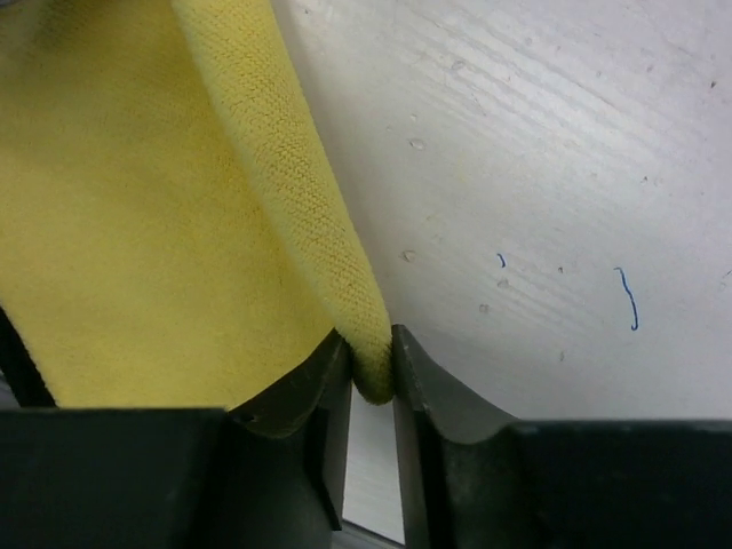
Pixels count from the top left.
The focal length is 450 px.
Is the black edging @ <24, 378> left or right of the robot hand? Left.
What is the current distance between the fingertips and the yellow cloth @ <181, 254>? 2.7 in.
